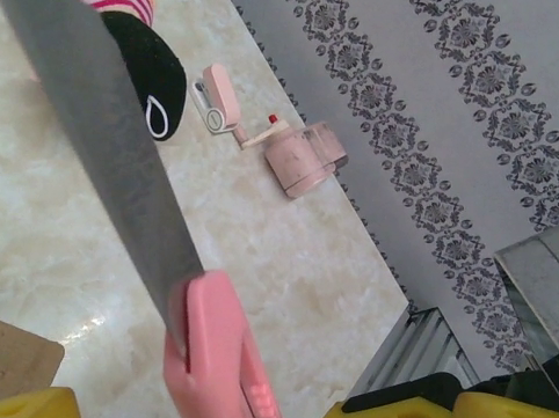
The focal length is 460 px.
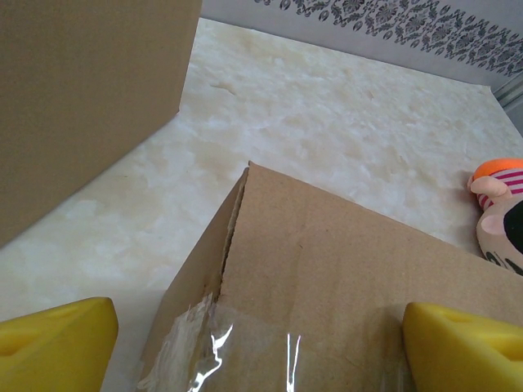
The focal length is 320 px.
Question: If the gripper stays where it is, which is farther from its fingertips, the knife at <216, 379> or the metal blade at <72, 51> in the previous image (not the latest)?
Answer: the metal blade

